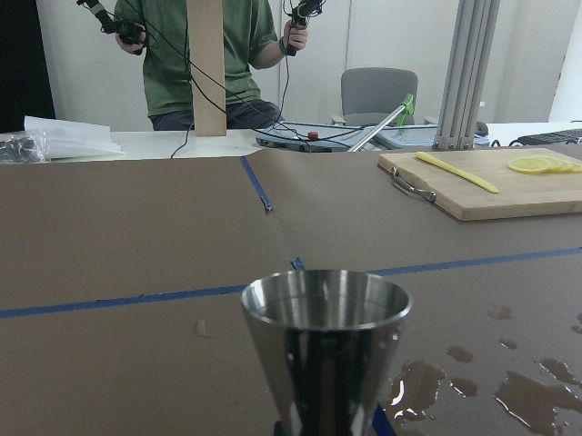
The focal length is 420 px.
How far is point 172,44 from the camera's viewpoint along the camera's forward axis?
1.53 m

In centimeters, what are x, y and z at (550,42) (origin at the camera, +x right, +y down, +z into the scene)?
(142.6, -98.3, 231.5)

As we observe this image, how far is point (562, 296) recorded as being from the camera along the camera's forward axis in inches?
13.85

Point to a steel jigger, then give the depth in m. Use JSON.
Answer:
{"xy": [327, 351], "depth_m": 0.150}

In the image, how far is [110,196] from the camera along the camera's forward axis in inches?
20.78

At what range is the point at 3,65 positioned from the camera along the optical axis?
2.00 meters

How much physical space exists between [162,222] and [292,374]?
34.2 centimetres

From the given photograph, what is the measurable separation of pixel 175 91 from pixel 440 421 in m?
1.51

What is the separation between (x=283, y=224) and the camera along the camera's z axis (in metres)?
0.47

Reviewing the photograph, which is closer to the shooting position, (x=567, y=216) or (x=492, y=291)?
(x=492, y=291)

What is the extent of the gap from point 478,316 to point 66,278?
13.19 inches

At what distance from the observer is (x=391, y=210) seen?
0.51 metres

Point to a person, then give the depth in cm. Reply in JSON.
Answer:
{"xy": [165, 68], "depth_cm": 157.0}

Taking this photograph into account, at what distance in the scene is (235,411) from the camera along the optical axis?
0.24 metres

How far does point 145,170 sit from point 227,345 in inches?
16.46

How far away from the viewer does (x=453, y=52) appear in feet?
2.37

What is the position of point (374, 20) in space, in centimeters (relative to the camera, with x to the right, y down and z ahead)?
(50.4, -122.3, 258.0)

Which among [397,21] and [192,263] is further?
[397,21]
